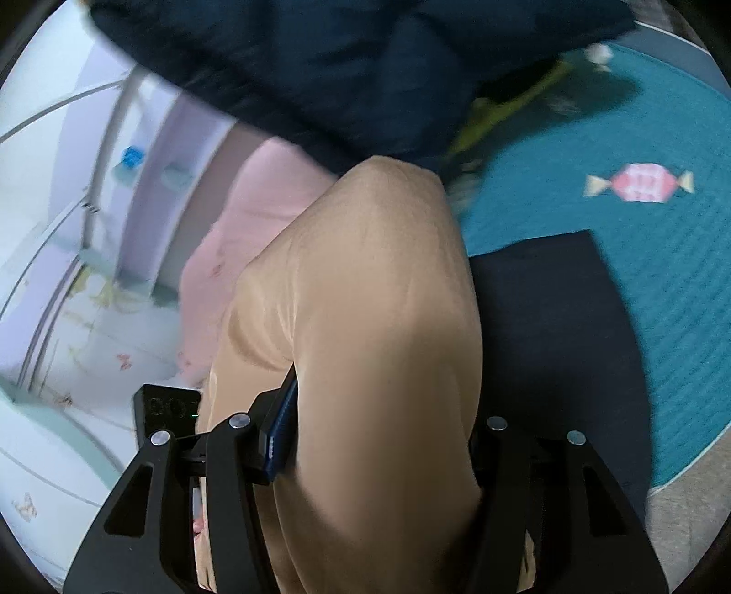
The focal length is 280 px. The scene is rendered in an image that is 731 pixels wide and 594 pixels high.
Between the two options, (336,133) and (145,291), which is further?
(145,291)

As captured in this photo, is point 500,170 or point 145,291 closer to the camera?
point 500,170

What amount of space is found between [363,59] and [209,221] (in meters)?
1.062

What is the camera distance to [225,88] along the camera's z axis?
7.91 inches

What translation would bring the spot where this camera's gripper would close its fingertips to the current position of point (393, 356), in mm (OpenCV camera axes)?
(7, -20, -49)

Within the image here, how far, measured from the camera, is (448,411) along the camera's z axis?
0.075 m

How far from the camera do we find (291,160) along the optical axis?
1.567ft

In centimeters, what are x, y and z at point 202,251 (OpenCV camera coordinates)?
(-54.7, -15.7, 81.9)

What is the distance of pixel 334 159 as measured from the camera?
302 millimetres

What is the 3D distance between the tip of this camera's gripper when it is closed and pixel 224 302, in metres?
0.621

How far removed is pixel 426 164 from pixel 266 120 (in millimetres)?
185

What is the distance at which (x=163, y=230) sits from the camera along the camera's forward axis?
1011mm

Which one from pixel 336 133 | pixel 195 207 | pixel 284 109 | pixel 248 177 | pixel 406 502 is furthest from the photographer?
pixel 195 207

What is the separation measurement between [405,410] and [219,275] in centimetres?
70.4

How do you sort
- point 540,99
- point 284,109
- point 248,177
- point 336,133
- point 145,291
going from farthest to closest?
point 145,291 > point 248,177 > point 540,99 > point 336,133 > point 284,109

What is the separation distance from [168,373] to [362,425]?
1.428 metres

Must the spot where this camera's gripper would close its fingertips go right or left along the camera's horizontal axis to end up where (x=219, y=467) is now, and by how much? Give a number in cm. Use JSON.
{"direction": "left", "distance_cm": 3.9}

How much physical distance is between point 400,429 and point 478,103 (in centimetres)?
55.6

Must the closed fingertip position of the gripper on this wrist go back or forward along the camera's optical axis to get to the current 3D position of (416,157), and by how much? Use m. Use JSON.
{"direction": "forward", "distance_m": 0.149}

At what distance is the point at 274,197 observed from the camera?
1.591 ft

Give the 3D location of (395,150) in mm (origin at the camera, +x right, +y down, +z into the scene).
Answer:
(31, -158, 271)

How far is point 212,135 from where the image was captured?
0.793 metres

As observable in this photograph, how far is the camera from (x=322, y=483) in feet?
0.221

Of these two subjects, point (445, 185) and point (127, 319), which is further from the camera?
point (127, 319)

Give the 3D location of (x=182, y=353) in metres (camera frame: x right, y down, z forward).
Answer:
(-0.618, 0.186, 0.794)

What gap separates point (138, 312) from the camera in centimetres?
110.3

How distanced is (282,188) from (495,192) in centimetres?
36.5
